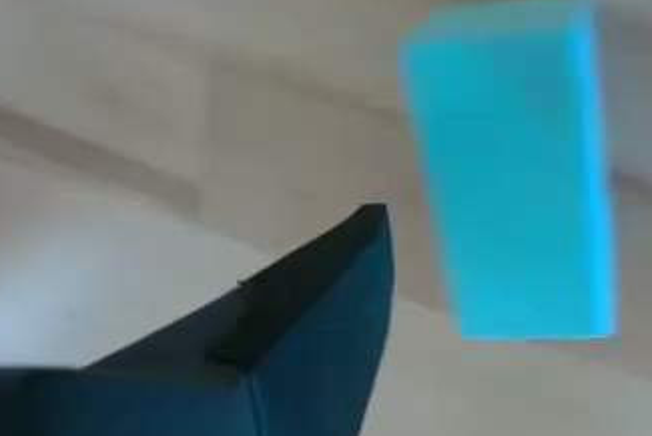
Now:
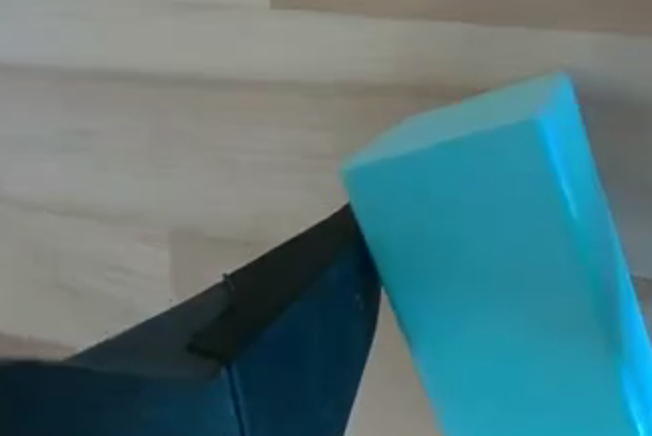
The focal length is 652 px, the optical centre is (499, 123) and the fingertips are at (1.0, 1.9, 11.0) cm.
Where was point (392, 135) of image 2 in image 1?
[442, 20]
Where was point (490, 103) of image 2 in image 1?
[528, 8]
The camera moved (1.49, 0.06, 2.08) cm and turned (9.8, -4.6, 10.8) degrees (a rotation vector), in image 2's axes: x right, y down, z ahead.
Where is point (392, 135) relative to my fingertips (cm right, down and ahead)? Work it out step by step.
Same point in image 1: (442, 20)
Lens distortion: small
Corrected for the turn = (442, 20) rotated by (-9.8, 4.6, -10.8) degrees = (487, 139)
Shift in x = 487 - 392 = 95 px
Pixels from centre = 487 - 499 = -12 px
Depth = (focal length · move right - pixels from centre · move ahead) / shift = (652 · 1.49 - (-12) · 2.08) / 95 = (971.48 - (-24.96)) / 95 = 996.44 / 95 = 10.5 cm
Right of the camera = (x - centre x) · depth / focal length = (392 - 499) · 10.5 / 652 = -1.7 cm
Down from the camera = (y - centre y) · depth / focal length = (135 - 123) · 10.5 / 652 = 0.2 cm
From the fingertips = (right, down, depth) - fingertips = (-1.7, 0.2, 10.5) - (1.0, 1.9, 11.0) = (-2.7, -1.7, -0.5) cm
Would the fingertips close on that exact spot? maybe
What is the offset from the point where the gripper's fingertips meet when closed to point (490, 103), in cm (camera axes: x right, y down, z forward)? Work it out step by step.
Same point in image 1: (528, 8)
Lens distortion: small
Corrected for the turn = (528, 8) rotated by (-9.8, 4.6, -10.8) degrees = (568, 112)
Shift in x = 568 - 490 = 78 px
Pixels from centre = 568 - 499 = 69 px
Depth = (focal length · move right - pixels from centre · move ahead) / shift = (652 · 1.49 - 69 · 2.08) / 78 = (971.48 - 143.52) / 78 = 827.96 / 78 = 10.6 cm
Right of the camera = (x - centre x) · depth / focal length = (490 - 499) · 10.6 / 652 = -0.1 cm
Down from the camera = (y - centre y) · depth / focal length = (103 - 123) · 10.6 / 652 = -0.3 cm
From the fingertips = (right, down, depth) - fingertips = (-0.1, -0.3, 10.6) - (1.0, 1.9, 11.0) = (-1.1, -2.2, -0.4) cm
Would the fingertips close on that exact spot? no
